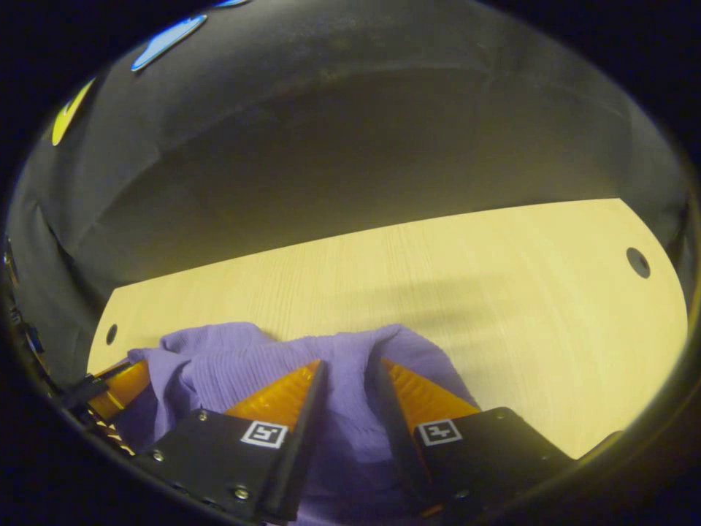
Q1. For this image, determine the depth of the surface at column 415, row 250. (Unit: cm)
A1. Roughly 24.5 cm.

Q2. For this image, determine the depth of the surface at column 224, row 147. (Unit: cm)
A2. Roughly 18.8 cm.

Q3. For this image, determine the depth of the surface at column 247, row 314. (Unit: cm)
A3. Roughly 23.7 cm.

Q4. For this image, determine the depth of the surface at column 189, row 131. (Unit: cm)
A4. Roughly 16.4 cm.

Q5. For this image, determine the depth of the surface at column 538, row 262. (Unit: cm)
A5. Roughly 18.7 cm.

Q6. For this image, determine the depth of the surface at column 539, row 239. (Unit: cm)
A6. Roughly 20.7 cm.

